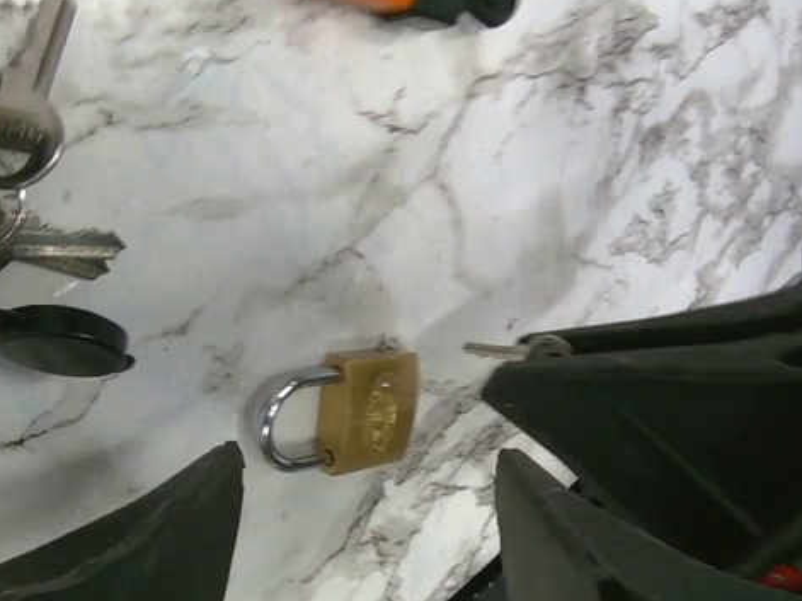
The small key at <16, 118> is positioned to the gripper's left.
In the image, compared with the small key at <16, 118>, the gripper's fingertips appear lower.
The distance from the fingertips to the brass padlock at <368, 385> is 0.06 metres.
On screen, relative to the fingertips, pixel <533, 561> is lower.
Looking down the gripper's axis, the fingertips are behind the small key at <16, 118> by 0.04 metres.
